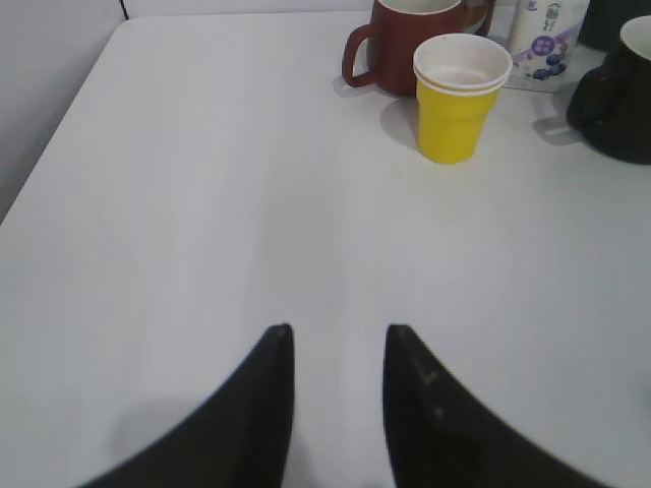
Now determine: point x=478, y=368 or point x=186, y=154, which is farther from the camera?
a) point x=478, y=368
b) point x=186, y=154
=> b)
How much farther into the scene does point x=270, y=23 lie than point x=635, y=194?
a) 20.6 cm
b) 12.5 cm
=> a)
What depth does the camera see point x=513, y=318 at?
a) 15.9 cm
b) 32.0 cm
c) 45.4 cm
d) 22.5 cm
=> b)
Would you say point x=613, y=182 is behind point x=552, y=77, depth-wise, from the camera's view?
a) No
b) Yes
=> a)
